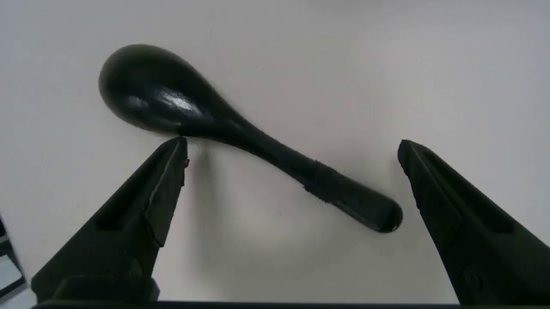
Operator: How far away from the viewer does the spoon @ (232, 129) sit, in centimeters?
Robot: Roughly 13 cm from the viewpoint.
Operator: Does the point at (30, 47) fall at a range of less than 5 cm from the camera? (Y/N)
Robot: N
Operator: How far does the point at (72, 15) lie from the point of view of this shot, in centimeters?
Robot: Maybe 13 cm.
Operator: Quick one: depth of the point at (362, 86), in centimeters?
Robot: Close to 15 cm.
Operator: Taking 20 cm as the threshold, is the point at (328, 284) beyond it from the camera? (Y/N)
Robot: N
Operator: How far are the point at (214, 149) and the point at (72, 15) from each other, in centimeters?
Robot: Around 9 cm.
